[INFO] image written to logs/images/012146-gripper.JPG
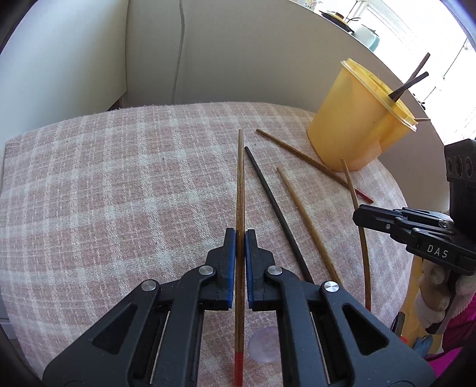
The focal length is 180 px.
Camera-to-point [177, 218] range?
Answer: 141mm
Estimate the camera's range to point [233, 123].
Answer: 209mm
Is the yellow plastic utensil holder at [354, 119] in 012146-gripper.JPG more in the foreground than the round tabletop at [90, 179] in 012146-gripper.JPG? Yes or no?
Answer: no
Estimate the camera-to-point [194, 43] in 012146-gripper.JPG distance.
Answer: 261mm
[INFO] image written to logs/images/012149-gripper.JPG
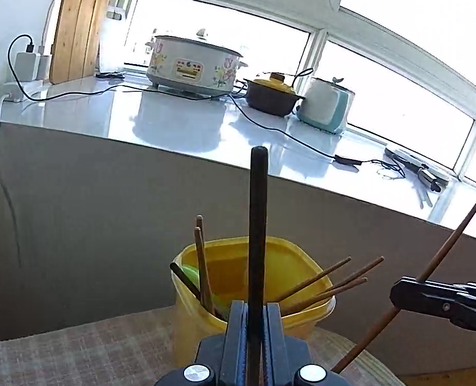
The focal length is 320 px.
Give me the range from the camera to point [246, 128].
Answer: 603mm
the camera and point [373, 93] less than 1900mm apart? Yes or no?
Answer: yes
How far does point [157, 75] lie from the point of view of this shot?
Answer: 776mm
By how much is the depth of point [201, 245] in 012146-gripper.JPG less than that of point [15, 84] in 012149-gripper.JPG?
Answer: 278mm
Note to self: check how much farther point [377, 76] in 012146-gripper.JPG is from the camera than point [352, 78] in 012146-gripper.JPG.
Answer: 87mm
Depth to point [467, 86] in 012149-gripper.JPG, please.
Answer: 1067mm
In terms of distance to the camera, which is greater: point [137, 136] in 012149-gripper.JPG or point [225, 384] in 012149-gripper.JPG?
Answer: point [137, 136] in 012149-gripper.JPG
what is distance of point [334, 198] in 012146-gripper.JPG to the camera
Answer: 206mm
